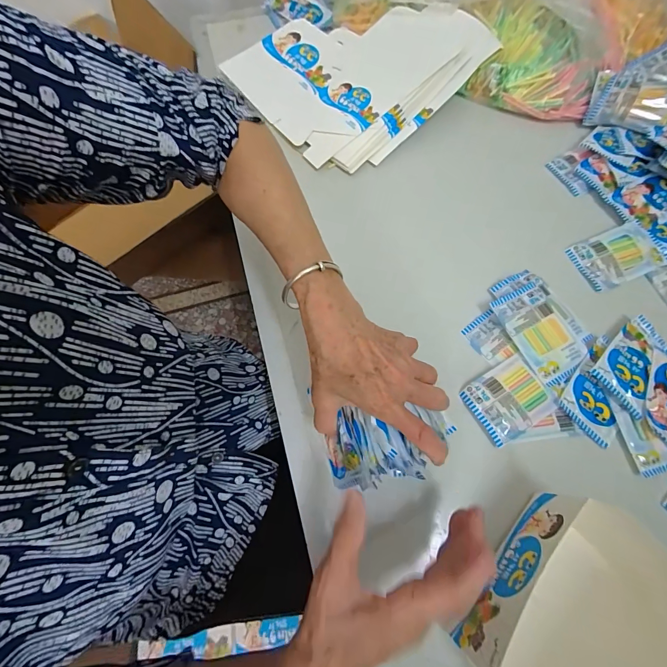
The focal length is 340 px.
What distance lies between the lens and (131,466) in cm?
22.5

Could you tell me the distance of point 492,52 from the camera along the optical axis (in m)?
0.464

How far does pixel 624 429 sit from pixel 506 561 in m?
0.184

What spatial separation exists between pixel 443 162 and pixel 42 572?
2.254 ft

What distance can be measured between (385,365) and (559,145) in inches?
19.32

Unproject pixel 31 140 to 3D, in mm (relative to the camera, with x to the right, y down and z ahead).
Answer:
(-159, -102, 181)

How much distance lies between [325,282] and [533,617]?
37.7cm

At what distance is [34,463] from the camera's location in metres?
0.173

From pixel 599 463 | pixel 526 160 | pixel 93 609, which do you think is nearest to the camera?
pixel 93 609

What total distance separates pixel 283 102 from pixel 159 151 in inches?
13.05

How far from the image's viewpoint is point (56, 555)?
0.194 meters

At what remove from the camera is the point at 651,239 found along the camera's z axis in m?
0.405

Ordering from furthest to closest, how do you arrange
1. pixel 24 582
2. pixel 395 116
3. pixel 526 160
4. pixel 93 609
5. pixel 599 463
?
1. pixel 526 160
2. pixel 395 116
3. pixel 599 463
4. pixel 93 609
5. pixel 24 582

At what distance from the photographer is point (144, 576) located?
0.257m

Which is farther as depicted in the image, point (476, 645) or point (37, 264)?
point (476, 645)

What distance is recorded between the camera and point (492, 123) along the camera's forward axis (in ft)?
1.697

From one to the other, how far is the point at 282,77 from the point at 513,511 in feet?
2.065

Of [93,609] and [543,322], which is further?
[543,322]

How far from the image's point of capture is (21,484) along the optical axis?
16.8 centimetres

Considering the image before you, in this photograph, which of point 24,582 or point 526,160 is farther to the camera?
point 526,160

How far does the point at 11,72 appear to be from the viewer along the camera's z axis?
16.5cm

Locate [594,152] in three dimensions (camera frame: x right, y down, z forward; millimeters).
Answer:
(357, -247, 451)

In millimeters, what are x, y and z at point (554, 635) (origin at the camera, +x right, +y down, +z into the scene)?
(204, 278, 310)
